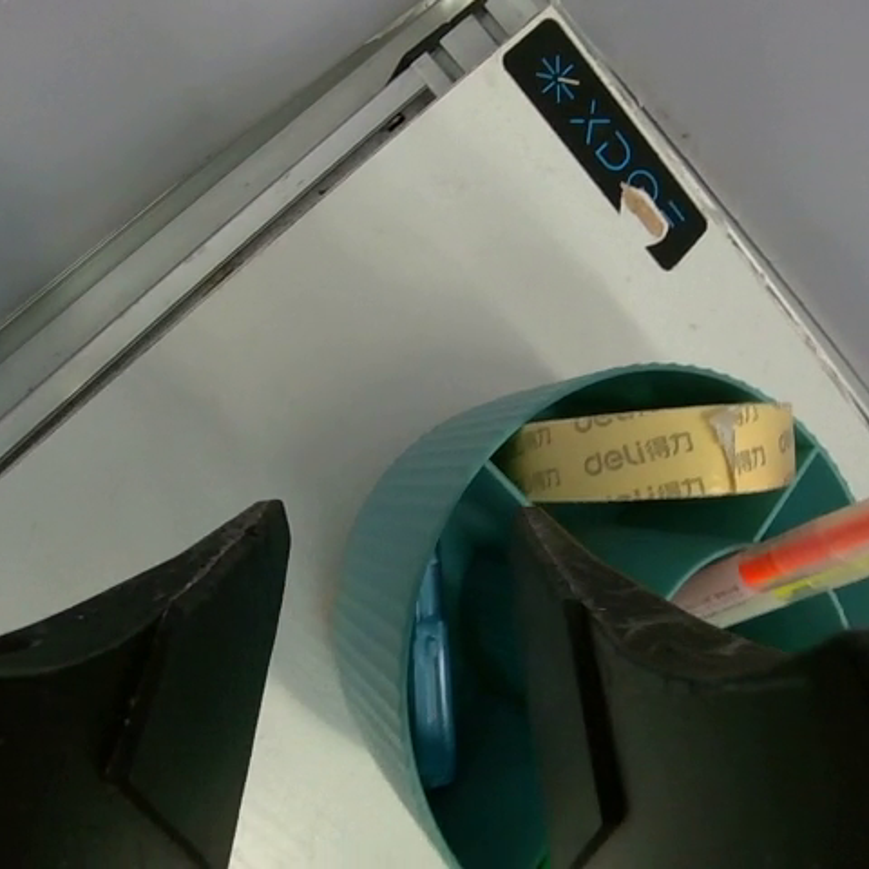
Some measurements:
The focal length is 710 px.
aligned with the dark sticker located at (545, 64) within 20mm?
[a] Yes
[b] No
b
